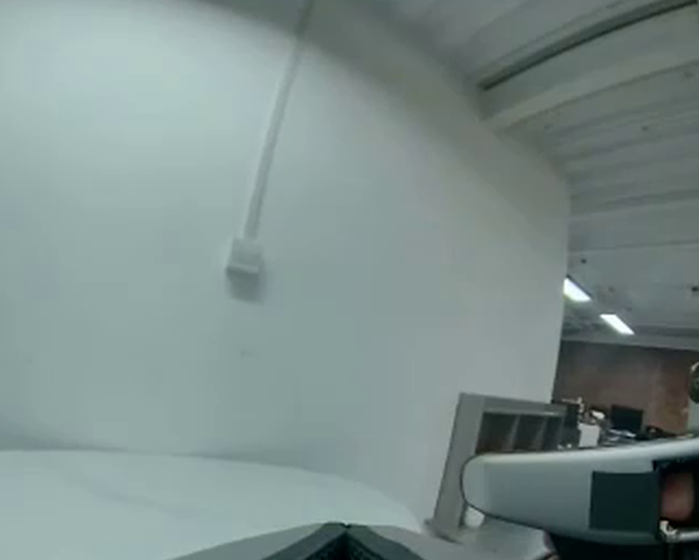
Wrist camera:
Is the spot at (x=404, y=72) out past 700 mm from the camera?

Yes.

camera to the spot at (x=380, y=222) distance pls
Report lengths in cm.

144.4

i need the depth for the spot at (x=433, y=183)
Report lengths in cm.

163.3

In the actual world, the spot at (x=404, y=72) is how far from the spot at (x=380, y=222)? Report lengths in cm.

88.3

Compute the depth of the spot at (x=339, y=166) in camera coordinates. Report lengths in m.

1.380

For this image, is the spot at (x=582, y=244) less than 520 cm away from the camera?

Yes.

